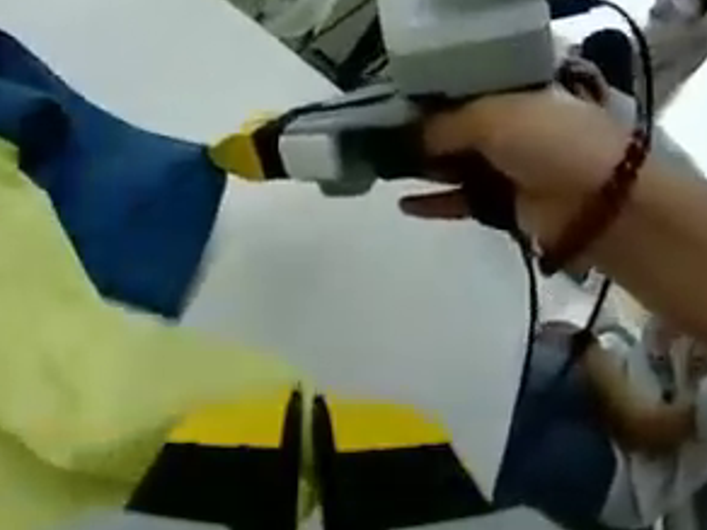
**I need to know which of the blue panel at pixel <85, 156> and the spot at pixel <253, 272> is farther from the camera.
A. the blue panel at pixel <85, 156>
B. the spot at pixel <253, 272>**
B

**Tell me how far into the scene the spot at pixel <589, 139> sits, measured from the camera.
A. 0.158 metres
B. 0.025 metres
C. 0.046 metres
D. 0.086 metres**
A

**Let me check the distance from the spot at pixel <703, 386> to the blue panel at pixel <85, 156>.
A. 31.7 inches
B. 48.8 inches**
A

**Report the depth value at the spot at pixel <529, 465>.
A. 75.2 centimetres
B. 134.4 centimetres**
A

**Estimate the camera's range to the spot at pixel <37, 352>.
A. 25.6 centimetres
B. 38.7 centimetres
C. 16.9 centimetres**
C

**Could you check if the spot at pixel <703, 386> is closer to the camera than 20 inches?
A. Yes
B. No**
B

